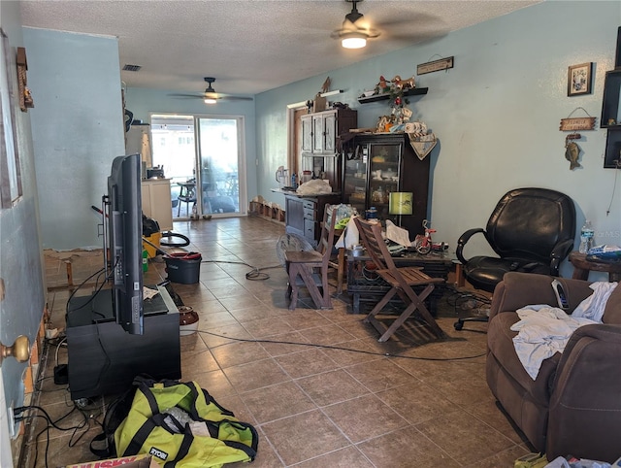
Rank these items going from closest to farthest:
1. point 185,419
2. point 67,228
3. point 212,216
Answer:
point 185,419 < point 67,228 < point 212,216

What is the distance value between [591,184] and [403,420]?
2252 millimetres

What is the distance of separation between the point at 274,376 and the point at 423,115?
3248mm

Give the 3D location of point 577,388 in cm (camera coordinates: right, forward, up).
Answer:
(103, 171, -60)

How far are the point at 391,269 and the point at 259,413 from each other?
4.49ft

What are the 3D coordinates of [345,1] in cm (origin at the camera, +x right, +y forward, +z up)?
(27, 337, 176)

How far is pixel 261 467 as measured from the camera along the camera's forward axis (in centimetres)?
192

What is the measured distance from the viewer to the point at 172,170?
9.44 meters

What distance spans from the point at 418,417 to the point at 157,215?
5338 mm

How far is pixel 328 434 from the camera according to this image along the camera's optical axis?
7.04 feet

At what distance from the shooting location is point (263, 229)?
7.60 m

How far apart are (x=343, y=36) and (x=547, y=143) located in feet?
5.96

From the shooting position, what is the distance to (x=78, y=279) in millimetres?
4438

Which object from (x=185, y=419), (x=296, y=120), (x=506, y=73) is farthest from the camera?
(x=296, y=120)

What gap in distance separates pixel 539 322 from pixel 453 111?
2788 millimetres

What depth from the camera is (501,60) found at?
381cm

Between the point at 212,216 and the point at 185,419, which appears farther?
the point at 212,216

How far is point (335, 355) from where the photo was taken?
2.94 m

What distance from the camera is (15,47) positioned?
3.09 meters

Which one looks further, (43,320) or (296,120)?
(296,120)

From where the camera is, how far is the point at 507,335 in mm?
2135

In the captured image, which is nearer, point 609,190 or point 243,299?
point 609,190

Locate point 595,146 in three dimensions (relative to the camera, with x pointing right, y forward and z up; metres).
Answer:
(2.03, 3.16, 0.63)
